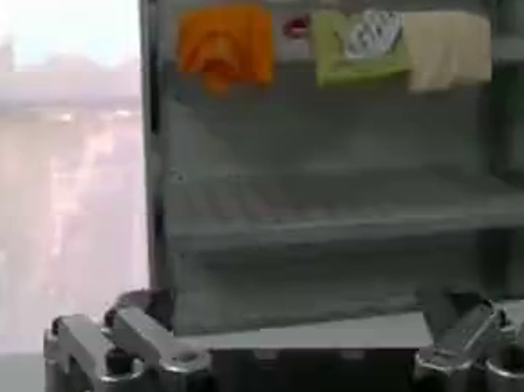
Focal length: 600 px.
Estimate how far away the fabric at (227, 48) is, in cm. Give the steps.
Physical span ≈ 17.7 cm
Endpoints: (177, 51), (271, 46)
Span in pixels = √((271 - 177)² + (51 - 46)²) = 94 px
Distance from the camera = focal length × physical span / span in pixels = 600 × 17.7 / 94 = 113.0 cm
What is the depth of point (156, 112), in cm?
146.0
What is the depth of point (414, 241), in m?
1.645
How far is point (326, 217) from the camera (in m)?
1.239
